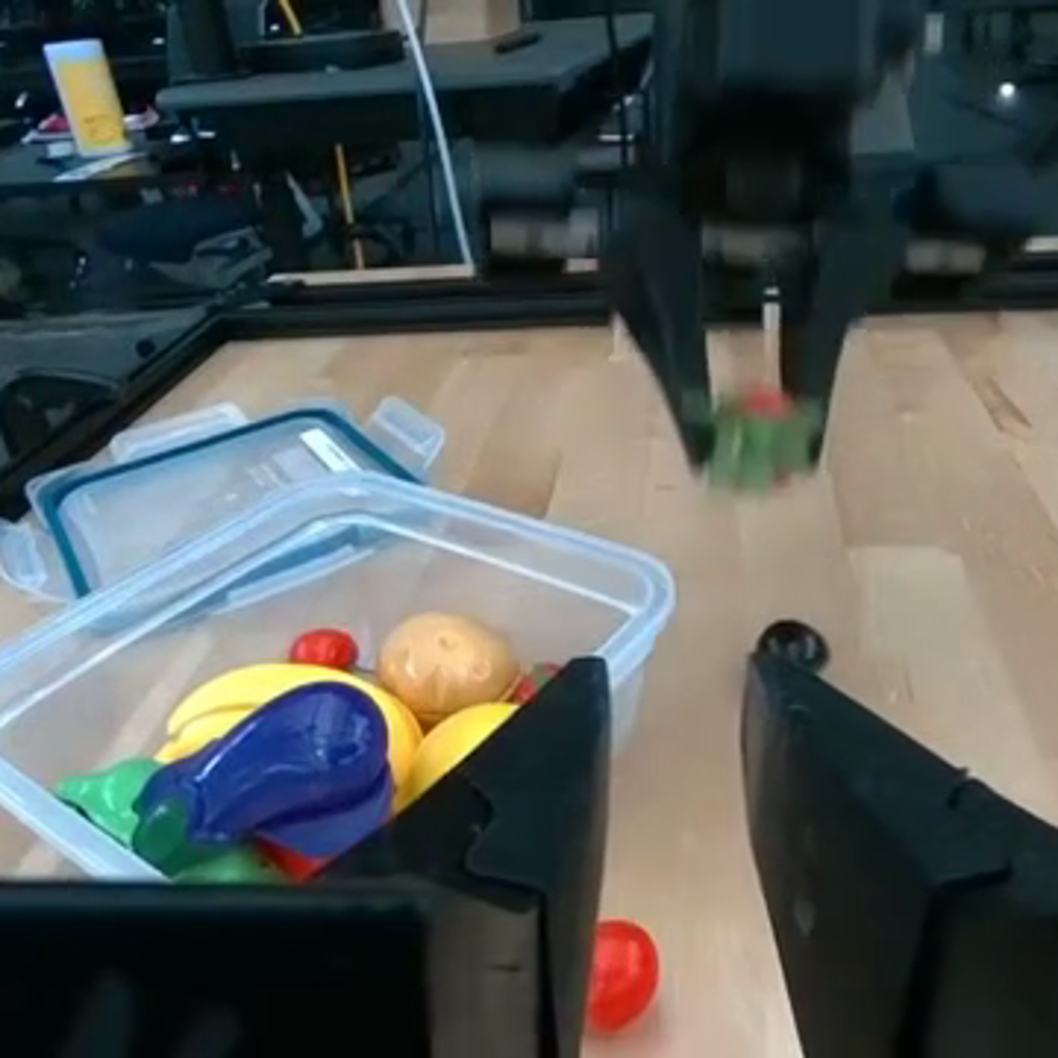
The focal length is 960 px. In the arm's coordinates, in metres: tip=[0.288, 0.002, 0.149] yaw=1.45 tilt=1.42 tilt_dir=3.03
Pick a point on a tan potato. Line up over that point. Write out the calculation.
Tan potato: pixel (445, 662)
Going straight down, the gripper lands: below the image
Gap right in the image ≈ -0.067 m
Gap up in the image ≈ 0.174 m
Image right, in the arm's axes = (cos(yaw), sin(yaw)) = (cos(1.45), sin(1.45)) = (0.121, 0.993)
Image up, in the arm's axes = (-sin(yaw), cos(yaw)) = (-0.993, 0.121)
Move = gap right · image right + gap up · image up = -0.067 · (0.121, 0.993) + 0.174 · (-0.993, 0.121) = (-0.181, -0.045) m
New position = tip + move = (0.288, 0.002) + (-0.181, -0.045) = (0.107, -0.043) m
Distance to move = √((-0.181)² + (-0.045)²) = 0.187 m
Lined up to begin with (within 0.02 m)? 0.187 ≥ 0.02, so no
